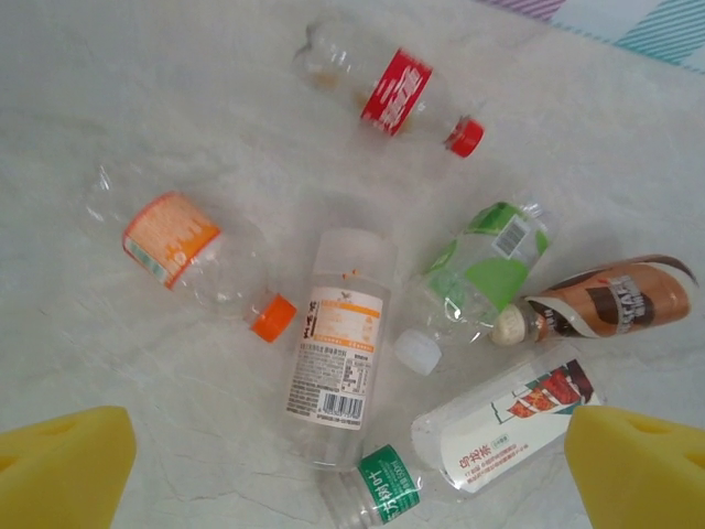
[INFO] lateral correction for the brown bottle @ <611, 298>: right
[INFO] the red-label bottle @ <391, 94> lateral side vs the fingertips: right
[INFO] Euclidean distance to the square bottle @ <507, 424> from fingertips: 22.0 centimetres
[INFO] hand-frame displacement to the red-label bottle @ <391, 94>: right: 3.4 centimetres, up: 4.6 centimetres, forward: 27.7 centimetres
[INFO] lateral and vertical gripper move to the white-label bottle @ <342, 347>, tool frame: left: 0.3 centimetres, down: 9.1 centimetres
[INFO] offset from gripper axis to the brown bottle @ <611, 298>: right: 20.3 centimetres, down: 9.4 centimetres
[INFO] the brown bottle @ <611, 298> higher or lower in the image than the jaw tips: higher
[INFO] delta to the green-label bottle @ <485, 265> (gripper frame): right: 9.8 centimetres, down: 6.1 centimetres, forward: 20.6 centimetres
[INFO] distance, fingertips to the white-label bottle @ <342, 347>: 17.7 centimetres
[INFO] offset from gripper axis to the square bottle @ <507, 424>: right: 10.3 centimetres, down: 14.0 centimetres
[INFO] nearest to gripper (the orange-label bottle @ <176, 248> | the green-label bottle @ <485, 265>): the orange-label bottle
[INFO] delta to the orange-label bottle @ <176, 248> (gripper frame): left: 10.1 centimetres, down: 3.1 centimetres, forward: 16.8 centimetres
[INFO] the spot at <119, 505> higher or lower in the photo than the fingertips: lower
